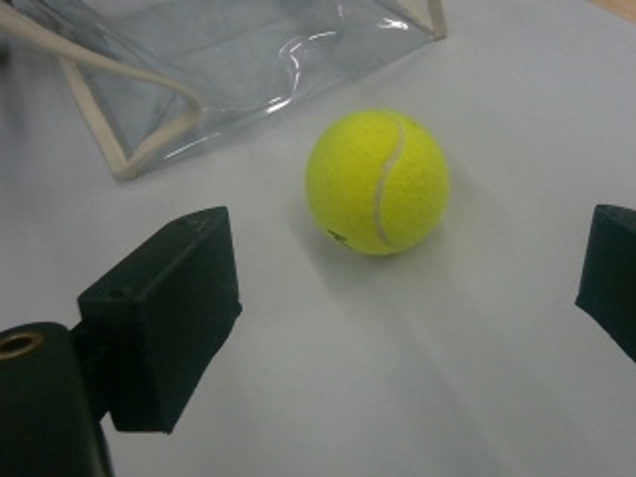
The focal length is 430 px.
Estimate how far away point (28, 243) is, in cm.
24.2
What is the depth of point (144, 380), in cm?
6.9
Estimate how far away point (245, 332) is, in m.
0.201
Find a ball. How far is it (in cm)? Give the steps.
Pixel: (376, 179)
Edge pixels: (378, 110), (378, 255)
Size in the image = 255 - 110 = 145 px
Actual size ≈ 6.4 cm
Distance from the camera = focal length × actual size / size in the image = 430 × 6.4 / 145 = 19.0 cm
